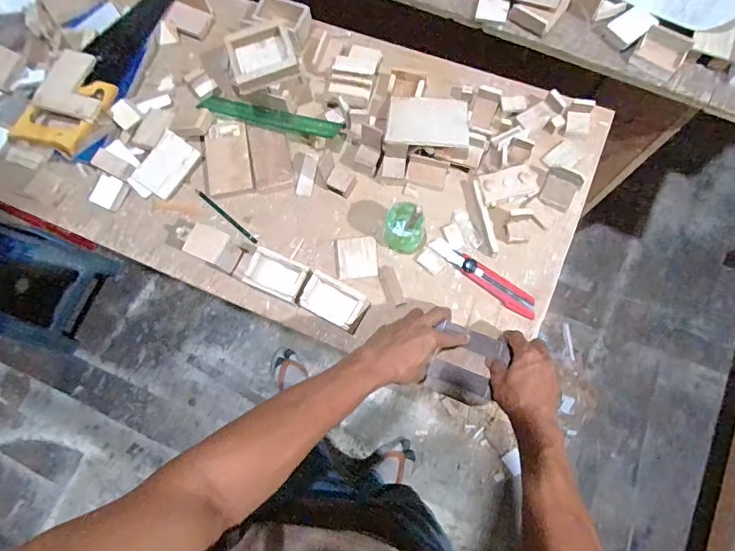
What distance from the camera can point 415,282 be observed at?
649 mm

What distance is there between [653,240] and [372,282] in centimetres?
137.0

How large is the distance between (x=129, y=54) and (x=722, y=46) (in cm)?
99.1

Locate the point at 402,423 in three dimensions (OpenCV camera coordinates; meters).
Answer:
(0.117, 0.494, 1.397)

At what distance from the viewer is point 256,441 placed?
1.171 feet

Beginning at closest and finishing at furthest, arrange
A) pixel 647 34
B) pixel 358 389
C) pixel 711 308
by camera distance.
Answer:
pixel 358 389 → pixel 647 34 → pixel 711 308

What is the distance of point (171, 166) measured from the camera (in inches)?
27.57

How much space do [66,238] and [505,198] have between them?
1423 millimetres

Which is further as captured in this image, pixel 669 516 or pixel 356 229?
pixel 669 516

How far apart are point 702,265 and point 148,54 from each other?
1.826m

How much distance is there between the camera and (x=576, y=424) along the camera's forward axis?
1390 millimetres

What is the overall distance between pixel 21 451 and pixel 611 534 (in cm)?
197.4

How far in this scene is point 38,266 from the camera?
1343mm

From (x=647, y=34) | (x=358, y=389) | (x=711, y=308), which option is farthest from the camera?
(x=711, y=308)

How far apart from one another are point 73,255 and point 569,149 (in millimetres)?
1519

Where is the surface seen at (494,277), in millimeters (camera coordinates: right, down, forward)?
(196, 3, 642)

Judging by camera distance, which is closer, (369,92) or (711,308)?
(369,92)

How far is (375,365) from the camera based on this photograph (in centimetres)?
48.0

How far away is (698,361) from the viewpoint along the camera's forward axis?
143.6cm

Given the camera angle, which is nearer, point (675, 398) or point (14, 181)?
point (14, 181)

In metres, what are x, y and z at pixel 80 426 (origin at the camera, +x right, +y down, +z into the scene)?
(-0.984, 0.517, 1.430)

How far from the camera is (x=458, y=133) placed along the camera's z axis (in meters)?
0.638

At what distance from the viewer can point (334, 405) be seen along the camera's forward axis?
422 mm
